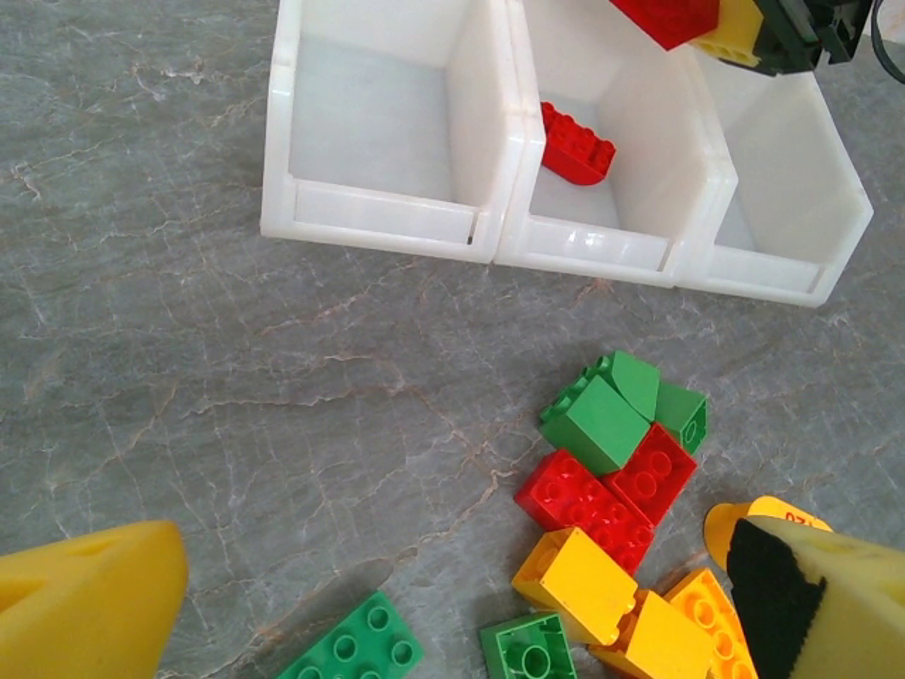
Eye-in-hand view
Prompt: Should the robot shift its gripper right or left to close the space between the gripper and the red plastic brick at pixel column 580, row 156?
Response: right

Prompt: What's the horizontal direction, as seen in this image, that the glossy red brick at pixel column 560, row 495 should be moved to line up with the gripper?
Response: left

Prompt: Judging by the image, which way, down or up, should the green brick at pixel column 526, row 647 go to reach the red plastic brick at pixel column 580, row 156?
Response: up

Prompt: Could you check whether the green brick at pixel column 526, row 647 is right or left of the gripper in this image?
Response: right

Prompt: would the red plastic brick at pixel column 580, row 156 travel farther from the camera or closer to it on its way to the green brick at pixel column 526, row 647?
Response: closer

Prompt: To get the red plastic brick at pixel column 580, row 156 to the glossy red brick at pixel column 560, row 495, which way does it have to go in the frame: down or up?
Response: down

